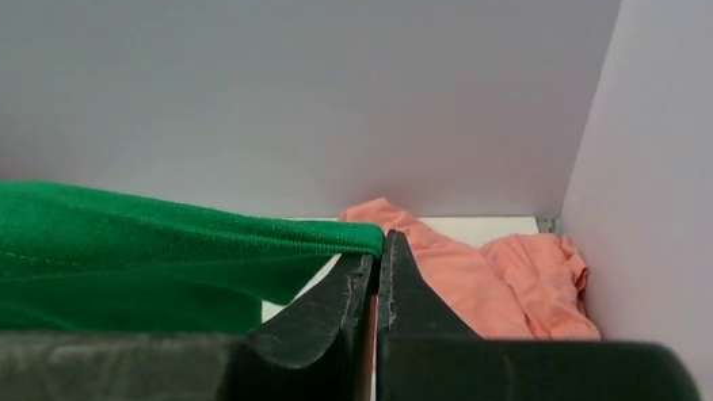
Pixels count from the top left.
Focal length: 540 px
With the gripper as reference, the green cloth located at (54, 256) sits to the left.
